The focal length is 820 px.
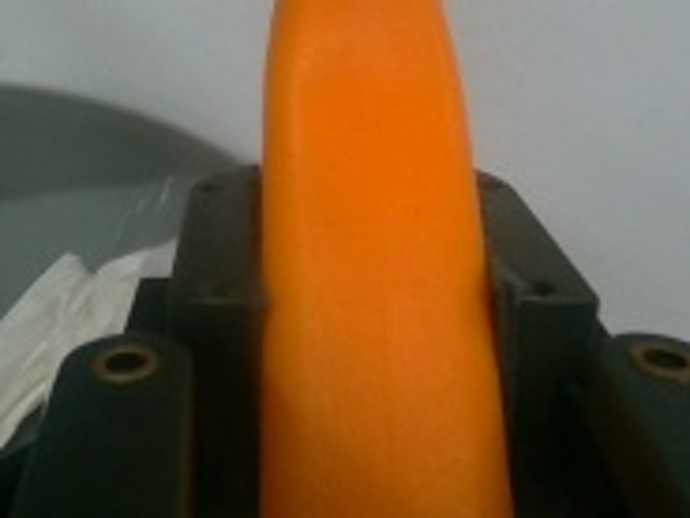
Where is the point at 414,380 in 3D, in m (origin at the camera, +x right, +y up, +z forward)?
(0.006, -0.011, 0.077)

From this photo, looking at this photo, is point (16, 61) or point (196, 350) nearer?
point (196, 350)

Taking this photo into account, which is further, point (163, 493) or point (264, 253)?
point (264, 253)

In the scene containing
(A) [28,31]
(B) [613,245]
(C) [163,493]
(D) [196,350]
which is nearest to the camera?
(C) [163,493]

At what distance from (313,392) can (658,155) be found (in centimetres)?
14.6

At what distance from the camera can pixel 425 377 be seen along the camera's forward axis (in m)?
0.08

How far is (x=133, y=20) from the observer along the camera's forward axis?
233 millimetres

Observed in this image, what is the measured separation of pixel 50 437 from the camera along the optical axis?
6.2 centimetres

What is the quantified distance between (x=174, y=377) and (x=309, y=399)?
0.044 feet

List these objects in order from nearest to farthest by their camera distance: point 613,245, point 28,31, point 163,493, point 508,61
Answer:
1. point 163,493
2. point 613,245
3. point 508,61
4. point 28,31

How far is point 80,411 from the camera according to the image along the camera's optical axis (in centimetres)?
6.5

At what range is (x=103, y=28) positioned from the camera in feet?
0.77

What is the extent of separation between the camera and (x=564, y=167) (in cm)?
19.6

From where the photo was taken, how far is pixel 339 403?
76 millimetres

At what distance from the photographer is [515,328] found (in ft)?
0.26

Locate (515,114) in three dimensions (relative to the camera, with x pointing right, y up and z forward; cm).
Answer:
(4.2, 3.6, 20.5)

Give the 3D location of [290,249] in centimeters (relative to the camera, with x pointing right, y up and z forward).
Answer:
(-0.6, 0.1, 8.3)

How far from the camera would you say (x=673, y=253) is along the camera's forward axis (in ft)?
0.60

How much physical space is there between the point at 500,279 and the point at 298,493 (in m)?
0.03

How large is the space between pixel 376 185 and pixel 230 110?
5.34 inches

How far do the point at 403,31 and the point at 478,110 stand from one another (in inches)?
4.52

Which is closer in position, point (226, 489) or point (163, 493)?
point (163, 493)
